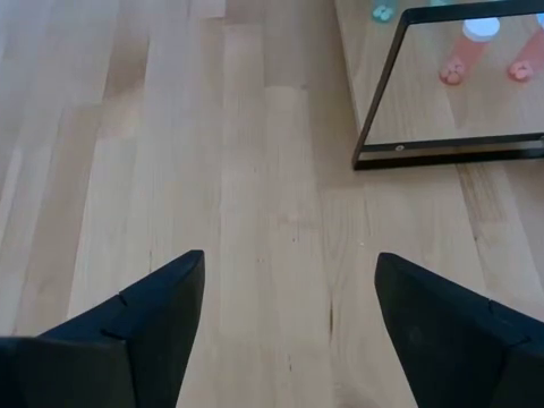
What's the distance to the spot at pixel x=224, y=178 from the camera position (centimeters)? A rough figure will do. roughly 37 centimeters
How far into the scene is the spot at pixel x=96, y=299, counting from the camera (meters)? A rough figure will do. roughly 0.33 meters
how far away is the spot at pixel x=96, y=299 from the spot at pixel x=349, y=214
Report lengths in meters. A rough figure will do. roughly 0.25 meters
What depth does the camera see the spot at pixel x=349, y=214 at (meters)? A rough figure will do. roughly 0.36 meters
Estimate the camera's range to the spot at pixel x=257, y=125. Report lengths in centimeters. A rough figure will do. roughly 40 centimeters
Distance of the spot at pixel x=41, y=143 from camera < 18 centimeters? no
